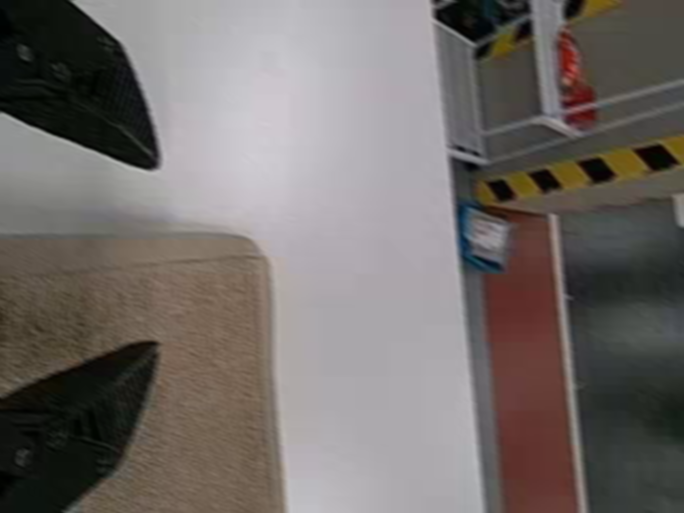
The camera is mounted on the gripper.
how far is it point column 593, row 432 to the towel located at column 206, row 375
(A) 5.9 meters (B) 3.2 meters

(B) 3.2 meters

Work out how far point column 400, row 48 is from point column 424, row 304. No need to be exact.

0.2 meters.

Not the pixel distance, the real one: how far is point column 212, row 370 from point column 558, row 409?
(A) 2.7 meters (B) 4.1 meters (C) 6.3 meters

(A) 2.7 meters

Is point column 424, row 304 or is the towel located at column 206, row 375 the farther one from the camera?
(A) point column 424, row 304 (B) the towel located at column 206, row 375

(A) point column 424, row 304

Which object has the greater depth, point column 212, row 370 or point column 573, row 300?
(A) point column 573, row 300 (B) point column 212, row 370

(A) point column 573, row 300

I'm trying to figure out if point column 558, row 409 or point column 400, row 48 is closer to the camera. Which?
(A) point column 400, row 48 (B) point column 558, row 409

(A) point column 400, row 48

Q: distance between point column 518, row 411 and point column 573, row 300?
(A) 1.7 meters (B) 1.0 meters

(B) 1.0 meters

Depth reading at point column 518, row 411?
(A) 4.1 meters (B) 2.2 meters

(B) 2.2 meters

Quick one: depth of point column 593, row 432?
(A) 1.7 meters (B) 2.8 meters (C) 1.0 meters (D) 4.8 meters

(B) 2.8 meters

